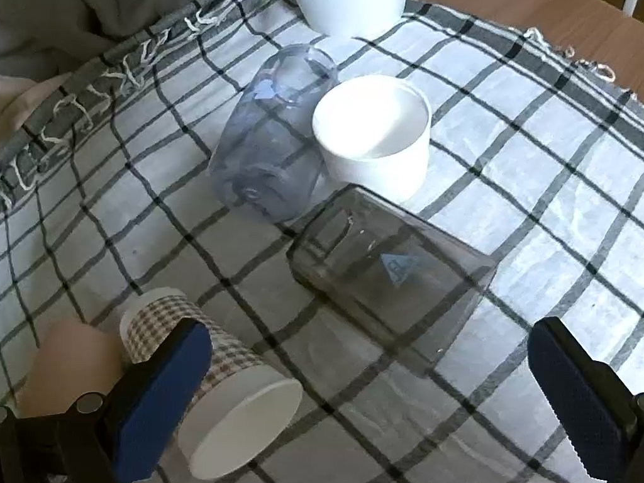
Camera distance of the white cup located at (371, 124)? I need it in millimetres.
About 218 mm.
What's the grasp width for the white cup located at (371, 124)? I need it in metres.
About 0.070 m across.
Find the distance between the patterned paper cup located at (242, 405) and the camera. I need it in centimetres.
Maybe 14.1 cm.
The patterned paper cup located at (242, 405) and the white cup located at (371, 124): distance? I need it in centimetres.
Around 16.2 cm, point to point.
